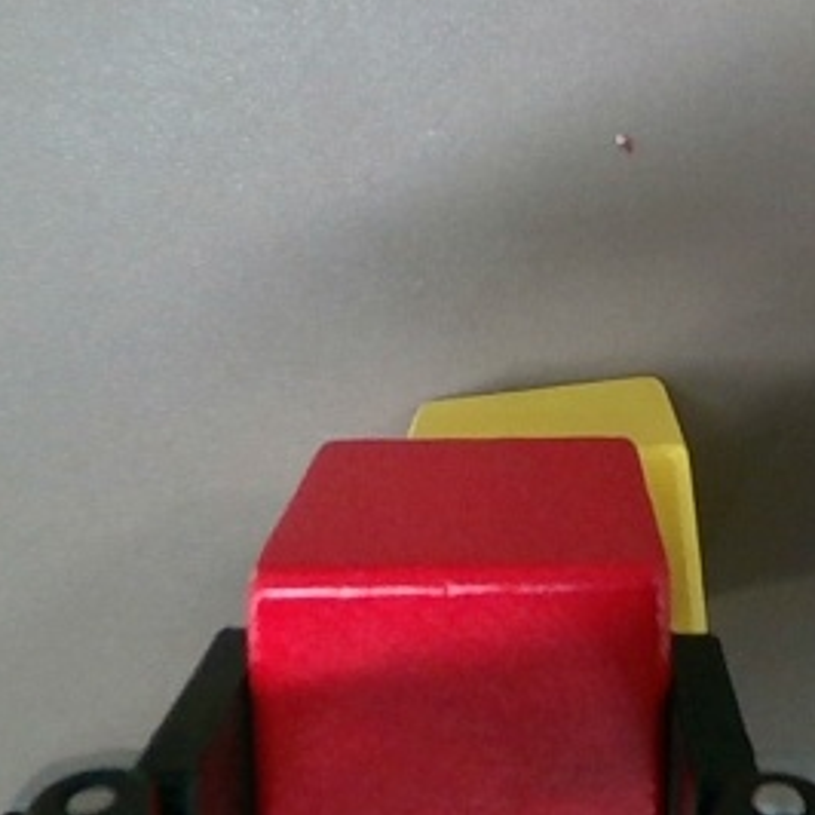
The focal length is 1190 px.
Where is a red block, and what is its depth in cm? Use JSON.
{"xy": [458, 684], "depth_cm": 13.6}
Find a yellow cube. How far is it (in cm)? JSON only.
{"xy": [586, 412], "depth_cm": 21.8}
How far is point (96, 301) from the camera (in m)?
0.231
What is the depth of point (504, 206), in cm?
22.7
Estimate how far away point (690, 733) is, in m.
0.130
